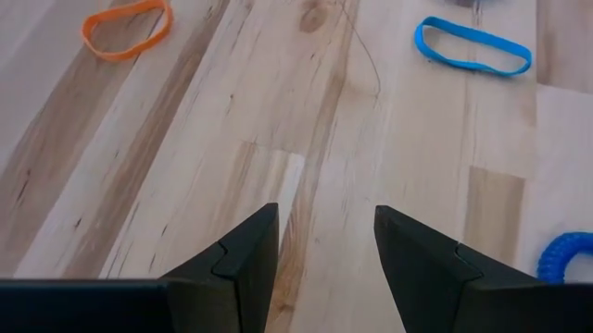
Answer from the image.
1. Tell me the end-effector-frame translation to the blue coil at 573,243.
129 mm right / 32 mm down / 33 mm forward
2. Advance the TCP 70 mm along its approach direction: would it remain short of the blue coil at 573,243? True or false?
false
